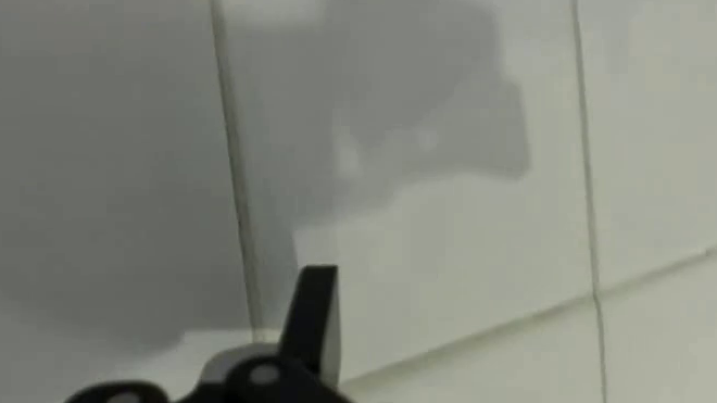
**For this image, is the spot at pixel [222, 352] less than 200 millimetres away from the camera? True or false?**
true

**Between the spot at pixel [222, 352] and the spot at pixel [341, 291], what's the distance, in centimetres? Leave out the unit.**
3.2

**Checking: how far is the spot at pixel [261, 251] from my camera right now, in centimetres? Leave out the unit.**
17.4

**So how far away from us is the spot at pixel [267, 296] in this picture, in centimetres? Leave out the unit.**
17.6

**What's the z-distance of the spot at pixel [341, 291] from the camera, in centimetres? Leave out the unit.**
18.7

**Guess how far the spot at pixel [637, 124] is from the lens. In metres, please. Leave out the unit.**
0.252

